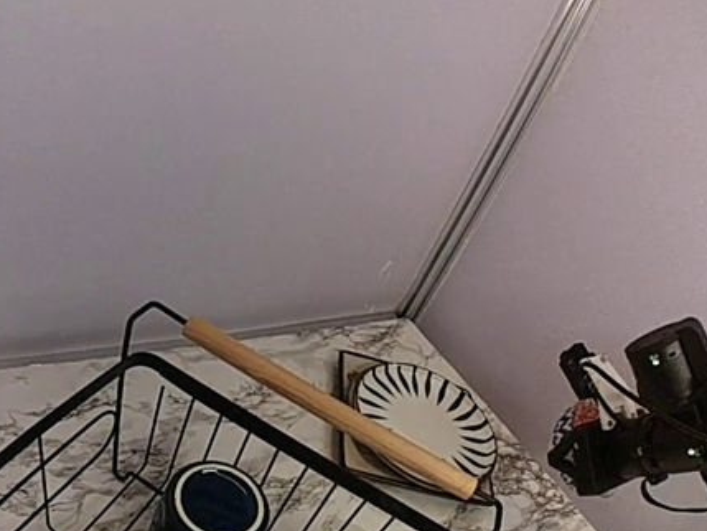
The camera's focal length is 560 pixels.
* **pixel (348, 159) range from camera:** 670mm
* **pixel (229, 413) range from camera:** 412mm
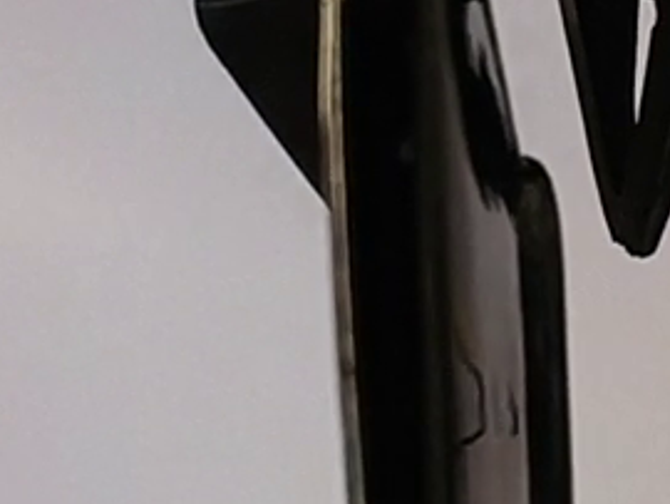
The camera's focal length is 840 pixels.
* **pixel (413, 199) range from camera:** 48mm
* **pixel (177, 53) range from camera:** 648mm
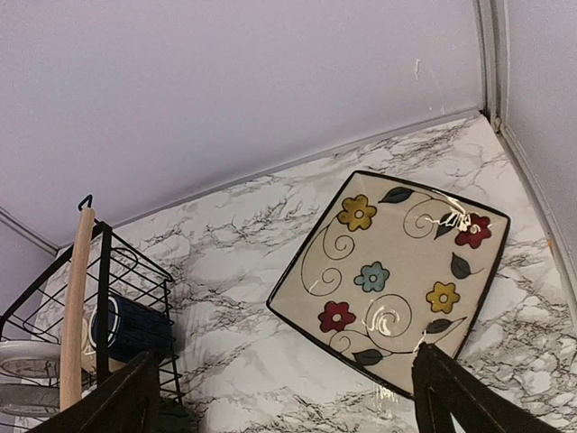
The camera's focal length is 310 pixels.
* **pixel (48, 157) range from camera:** 509mm
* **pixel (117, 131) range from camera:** 465mm
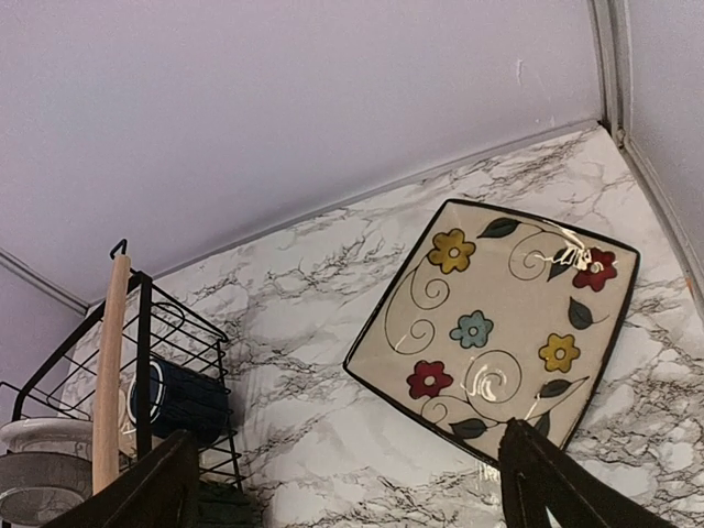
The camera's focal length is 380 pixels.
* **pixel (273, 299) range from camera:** 479mm
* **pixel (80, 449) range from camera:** 387mm
